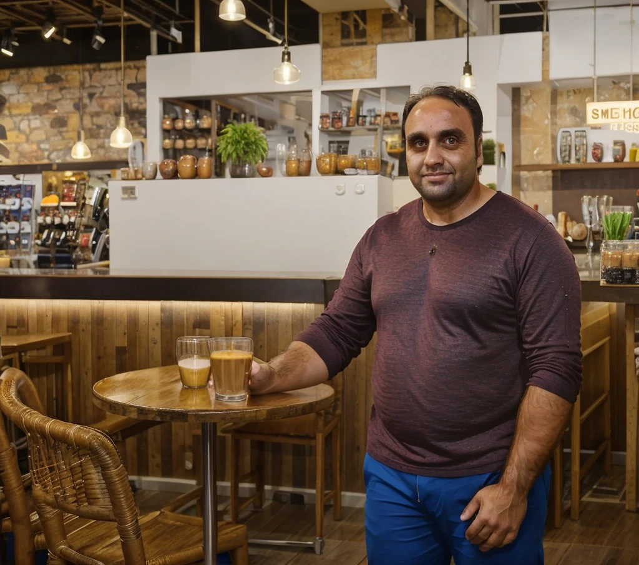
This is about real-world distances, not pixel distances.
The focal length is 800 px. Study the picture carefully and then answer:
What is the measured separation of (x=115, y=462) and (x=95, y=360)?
8.95ft

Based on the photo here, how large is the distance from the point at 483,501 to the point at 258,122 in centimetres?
957

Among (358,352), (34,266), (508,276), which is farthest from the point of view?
(34,266)

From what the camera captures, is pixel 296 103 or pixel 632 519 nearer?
pixel 632 519

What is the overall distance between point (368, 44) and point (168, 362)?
251 inches

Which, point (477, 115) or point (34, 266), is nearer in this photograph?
point (477, 115)

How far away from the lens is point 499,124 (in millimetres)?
9047

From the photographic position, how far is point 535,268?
62.9 inches

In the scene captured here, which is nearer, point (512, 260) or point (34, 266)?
point (512, 260)

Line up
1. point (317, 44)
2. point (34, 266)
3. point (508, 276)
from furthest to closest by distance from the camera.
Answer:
point (317, 44) → point (34, 266) → point (508, 276)

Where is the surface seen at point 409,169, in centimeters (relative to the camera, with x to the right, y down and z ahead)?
(19, -24, 173)

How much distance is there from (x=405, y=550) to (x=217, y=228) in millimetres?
4855

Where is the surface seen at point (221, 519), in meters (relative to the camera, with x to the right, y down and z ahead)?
(-0.49, 1.17, 3.96)

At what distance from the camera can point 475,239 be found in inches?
66.2

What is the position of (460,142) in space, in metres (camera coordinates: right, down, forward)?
(0.30, -0.29, 1.69)

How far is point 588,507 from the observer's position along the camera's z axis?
409 centimetres

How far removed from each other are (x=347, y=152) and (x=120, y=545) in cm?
760

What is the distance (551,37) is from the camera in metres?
8.65

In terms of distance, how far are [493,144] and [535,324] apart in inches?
284

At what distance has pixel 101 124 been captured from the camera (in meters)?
11.6

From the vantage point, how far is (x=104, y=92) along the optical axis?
456 inches

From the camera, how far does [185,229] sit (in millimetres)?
6453

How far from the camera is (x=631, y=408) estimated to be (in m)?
3.88
